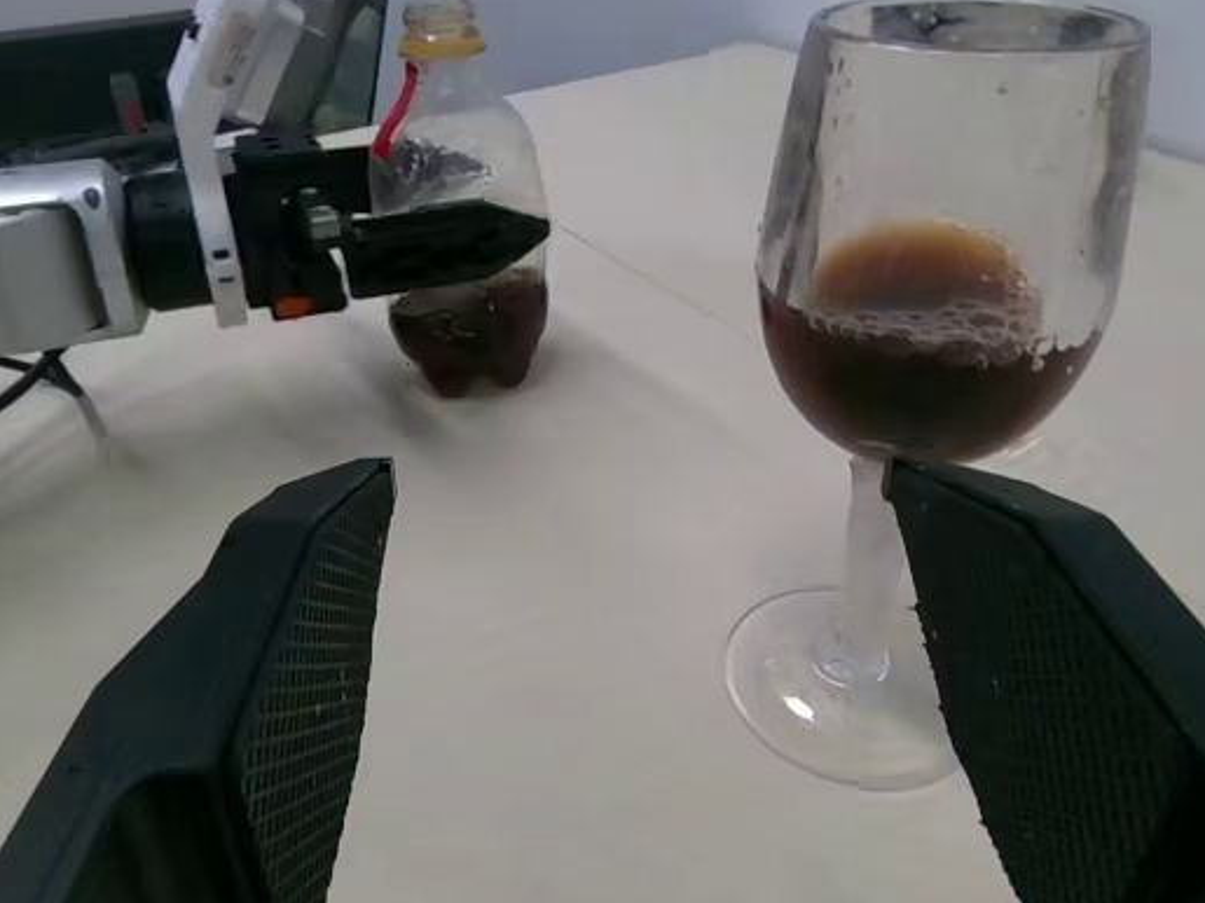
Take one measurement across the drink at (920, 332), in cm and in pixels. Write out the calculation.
True span ≈ 5.1 cm
Edges: (827, 434), (1002, 245)
Span in the image = sqrt((1002 - 827)^2 + (434 - 245)^2) = 258 px
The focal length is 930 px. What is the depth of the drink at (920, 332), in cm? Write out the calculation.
Distance = focal length * true span / span in the image = 930 * 5.1 / 258 = 18.4 cm
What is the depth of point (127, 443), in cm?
36.7
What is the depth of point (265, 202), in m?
0.320
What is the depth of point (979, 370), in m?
0.167
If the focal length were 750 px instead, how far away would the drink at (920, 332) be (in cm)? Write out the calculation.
Distance = focal length * true span / span in the image = 750 * 5.1 / 258 = 14.8 cm
